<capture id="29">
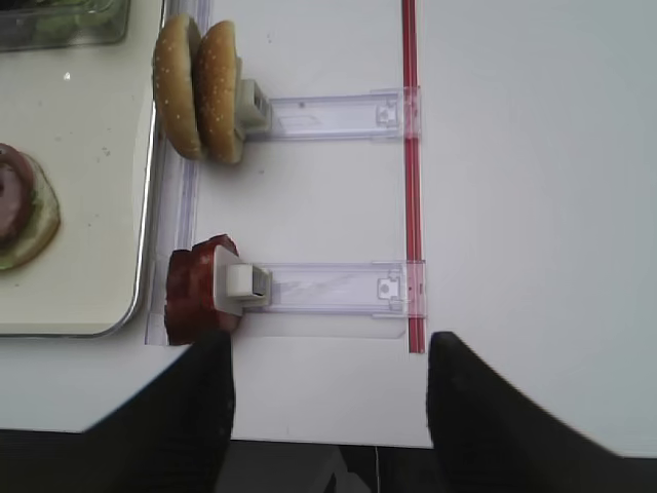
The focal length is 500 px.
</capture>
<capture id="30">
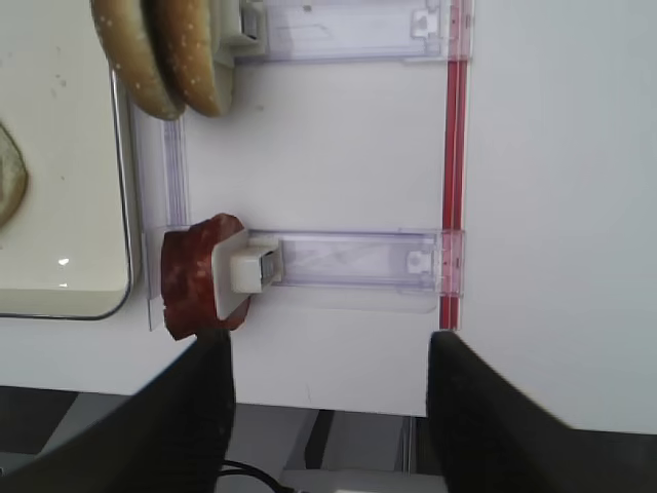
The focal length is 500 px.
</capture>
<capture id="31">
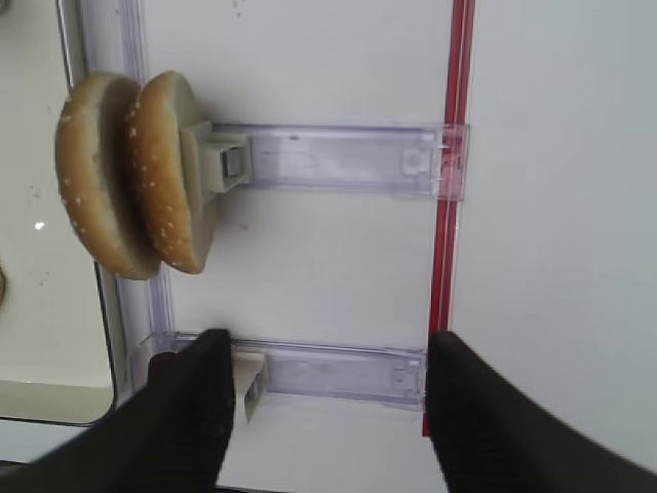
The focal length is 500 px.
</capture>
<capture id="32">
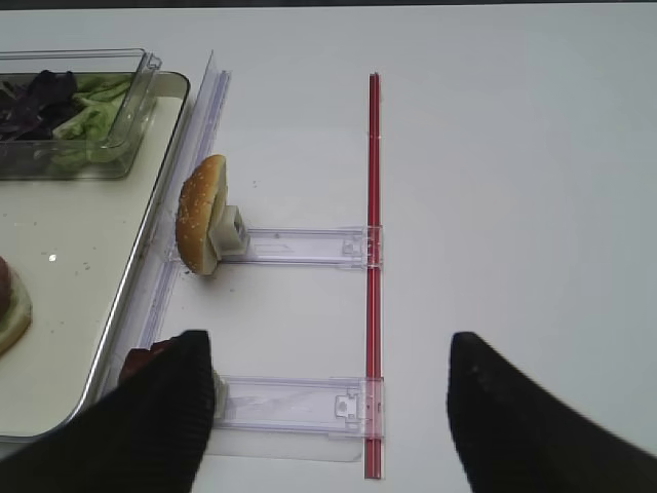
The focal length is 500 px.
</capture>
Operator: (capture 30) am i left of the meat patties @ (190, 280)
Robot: No.
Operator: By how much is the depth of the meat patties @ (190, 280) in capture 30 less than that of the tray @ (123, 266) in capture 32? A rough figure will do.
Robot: 6 inches.
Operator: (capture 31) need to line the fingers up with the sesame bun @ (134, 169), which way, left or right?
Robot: Left.
